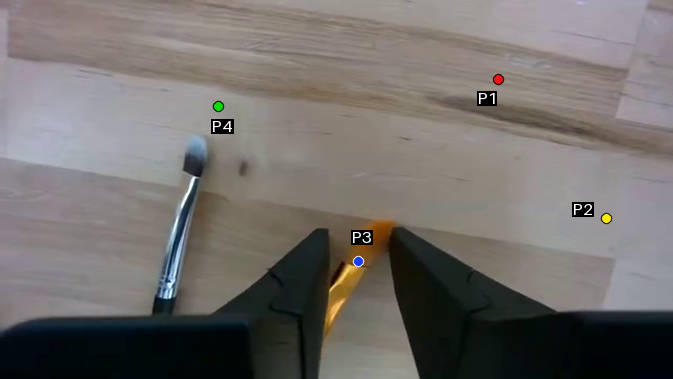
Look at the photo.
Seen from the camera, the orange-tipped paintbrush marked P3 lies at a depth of 11 cm.
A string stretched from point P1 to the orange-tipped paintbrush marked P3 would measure 7 cm.
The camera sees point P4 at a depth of 10 cm.
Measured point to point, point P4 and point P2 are 12 cm apart.
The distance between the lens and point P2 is 10 cm.
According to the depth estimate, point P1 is 10 cm from the camera.
